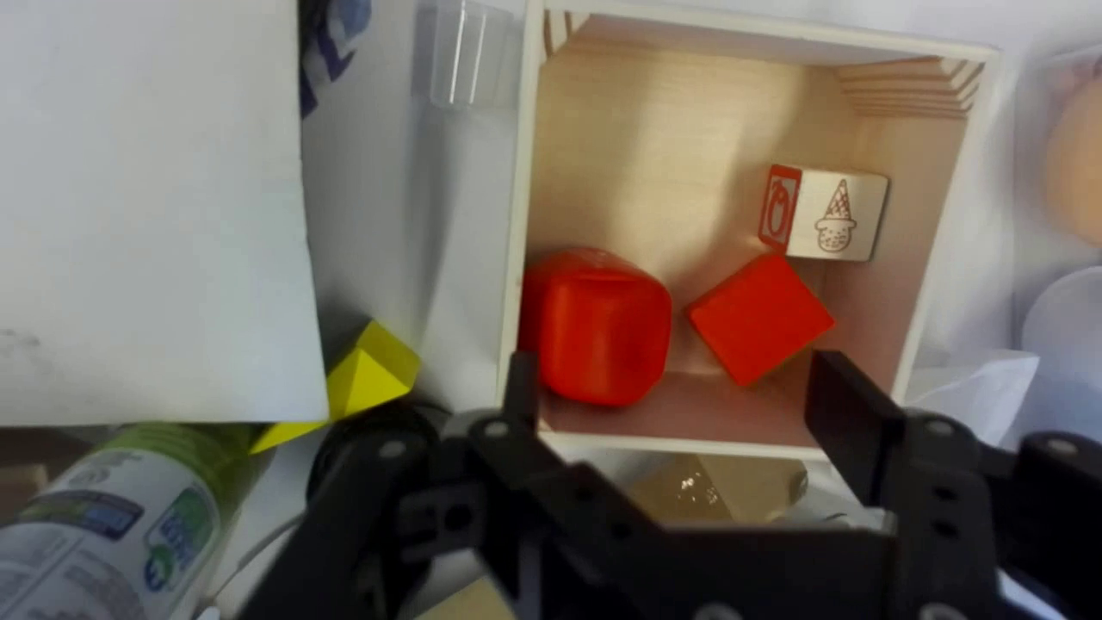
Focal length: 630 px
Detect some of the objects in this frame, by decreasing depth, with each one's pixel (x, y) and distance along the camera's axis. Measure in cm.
wooden box: [651, 137], 23.3 cm
wooden toy block: [18, 483], 22.8 cm
red block: [760, 317], 22.4 cm
yellow block: [380, 368], 22.1 cm
clear plastic container: [475, 43], 21.9 cm
wooden toy block: [807, 212], 21.4 cm
red block: [597, 325], 19.9 cm
white cardboard box: [154, 257], 18.4 cm
blue white cloth: [332, 44], 18.3 cm

